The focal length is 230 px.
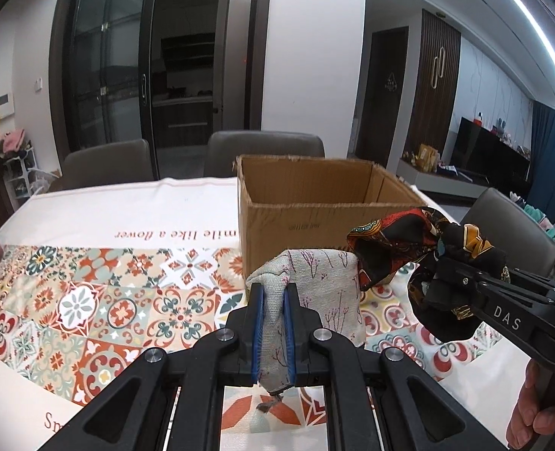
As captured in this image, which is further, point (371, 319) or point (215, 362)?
point (371, 319)

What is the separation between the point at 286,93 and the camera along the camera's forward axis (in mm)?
1215

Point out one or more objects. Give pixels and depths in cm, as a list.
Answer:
- tile-patterned runner (86, 299): 25.5 cm
- open cardboard box (314, 216): 22.9 cm
- beige cloth pouch (321, 299): 13.5 cm

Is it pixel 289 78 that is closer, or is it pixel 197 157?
pixel 289 78

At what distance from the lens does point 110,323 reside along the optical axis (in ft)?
0.774

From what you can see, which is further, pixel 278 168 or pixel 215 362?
pixel 278 168

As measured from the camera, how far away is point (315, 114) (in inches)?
51.50

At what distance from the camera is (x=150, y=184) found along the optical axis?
579 millimetres

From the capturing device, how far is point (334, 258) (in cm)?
14.4

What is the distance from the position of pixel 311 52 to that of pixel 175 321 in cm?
143.3

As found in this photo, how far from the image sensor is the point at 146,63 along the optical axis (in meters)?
1.018

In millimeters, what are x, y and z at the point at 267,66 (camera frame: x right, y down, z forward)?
(-50, -909, 1108)

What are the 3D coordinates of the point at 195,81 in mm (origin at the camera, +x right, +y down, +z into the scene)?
(-1207, -2147, 2844)

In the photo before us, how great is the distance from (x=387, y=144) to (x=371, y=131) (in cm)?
49.9

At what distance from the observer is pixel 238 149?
666 mm

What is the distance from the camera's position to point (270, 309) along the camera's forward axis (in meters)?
0.108

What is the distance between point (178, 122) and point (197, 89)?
0.600 m

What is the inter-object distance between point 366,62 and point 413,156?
1870mm
